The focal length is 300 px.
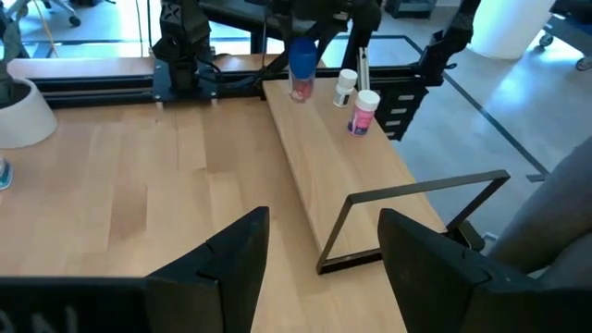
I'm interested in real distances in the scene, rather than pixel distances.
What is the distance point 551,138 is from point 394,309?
2755mm

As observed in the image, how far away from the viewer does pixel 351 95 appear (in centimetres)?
65.3

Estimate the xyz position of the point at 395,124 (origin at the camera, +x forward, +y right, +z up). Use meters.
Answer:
(0.874, 0.283, 0.129)

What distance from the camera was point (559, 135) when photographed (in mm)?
2410

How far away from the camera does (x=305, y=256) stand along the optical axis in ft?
1.453

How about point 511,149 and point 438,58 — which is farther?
point 511,149

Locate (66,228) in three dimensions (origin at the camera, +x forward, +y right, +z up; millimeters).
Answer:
(424, -333, -86)

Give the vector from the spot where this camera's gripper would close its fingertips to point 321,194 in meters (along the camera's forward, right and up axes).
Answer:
(0.358, 0.025, -0.022)

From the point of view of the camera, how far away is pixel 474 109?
2515 mm

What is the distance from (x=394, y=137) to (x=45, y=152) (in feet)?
2.749

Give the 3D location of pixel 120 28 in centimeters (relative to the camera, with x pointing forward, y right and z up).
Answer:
(271.5, -163.1, 128.8)

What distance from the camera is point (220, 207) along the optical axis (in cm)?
48.2

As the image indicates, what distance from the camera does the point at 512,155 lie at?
2.137 metres

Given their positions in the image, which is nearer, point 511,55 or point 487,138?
point 487,138

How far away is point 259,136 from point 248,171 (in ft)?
0.317

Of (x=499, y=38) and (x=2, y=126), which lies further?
(x=499, y=38)

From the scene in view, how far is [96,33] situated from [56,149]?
2729 millimetres

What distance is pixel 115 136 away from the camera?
55.6 cm

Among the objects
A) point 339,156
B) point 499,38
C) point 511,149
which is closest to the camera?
point 339,156

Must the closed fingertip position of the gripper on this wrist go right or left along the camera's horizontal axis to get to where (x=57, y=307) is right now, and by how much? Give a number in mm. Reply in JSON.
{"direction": "left", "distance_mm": 38}

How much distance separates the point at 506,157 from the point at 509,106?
0.792 m

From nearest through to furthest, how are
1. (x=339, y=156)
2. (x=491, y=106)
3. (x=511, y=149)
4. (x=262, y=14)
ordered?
(x=339, y=156) → (x=262, y=14) → (x=511, y=149) → (x=491, y=106)

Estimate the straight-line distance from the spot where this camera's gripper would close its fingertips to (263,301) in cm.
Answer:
32.9

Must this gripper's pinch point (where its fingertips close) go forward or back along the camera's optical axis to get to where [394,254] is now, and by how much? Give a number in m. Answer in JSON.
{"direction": "back", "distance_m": 0.019}

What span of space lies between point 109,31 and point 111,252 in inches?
116.68

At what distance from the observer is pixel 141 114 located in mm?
605

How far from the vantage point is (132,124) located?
1.914ft
